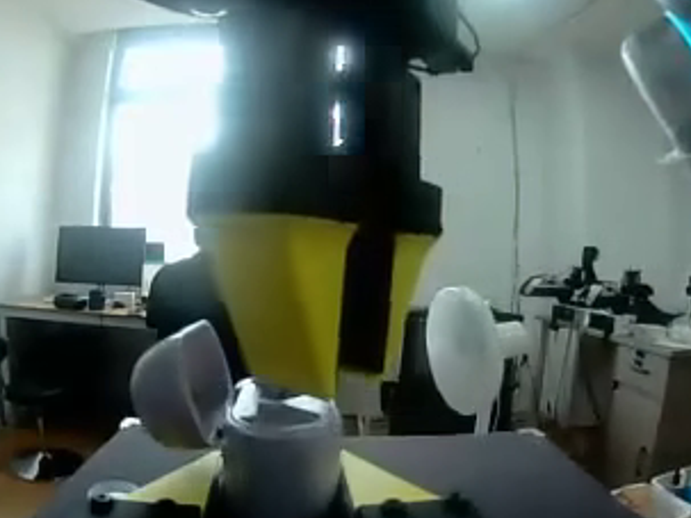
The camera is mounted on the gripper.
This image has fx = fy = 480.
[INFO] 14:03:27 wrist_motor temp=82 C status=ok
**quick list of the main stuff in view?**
gripper, lidded container, dark tabletop, monitor, window, white round object on a stand, cabinets

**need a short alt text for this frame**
A robot gripper hovers over an open-lidded container in a bright room.

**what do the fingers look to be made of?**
Probably molded or printed plastic

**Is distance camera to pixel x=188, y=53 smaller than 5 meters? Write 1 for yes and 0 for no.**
1

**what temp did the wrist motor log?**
The wrist motor logged 82 C.

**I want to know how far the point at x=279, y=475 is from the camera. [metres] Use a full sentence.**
The camera sees the point at x=279, y=475 at a depth of 0.09 meters.

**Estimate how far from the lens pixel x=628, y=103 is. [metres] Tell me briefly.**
The depth of pixel x=628, y=103 is 2.63 meters.

